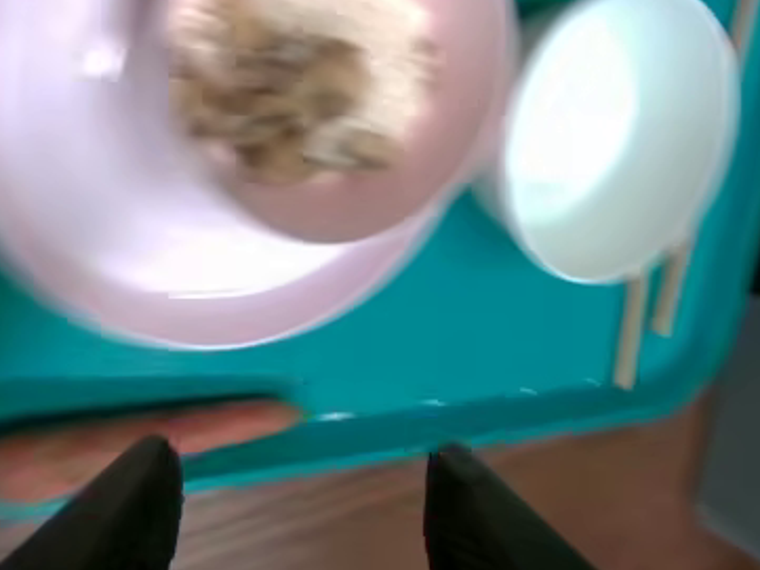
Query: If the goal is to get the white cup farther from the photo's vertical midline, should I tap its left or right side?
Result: left
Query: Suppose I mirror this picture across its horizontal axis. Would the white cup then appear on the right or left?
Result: right
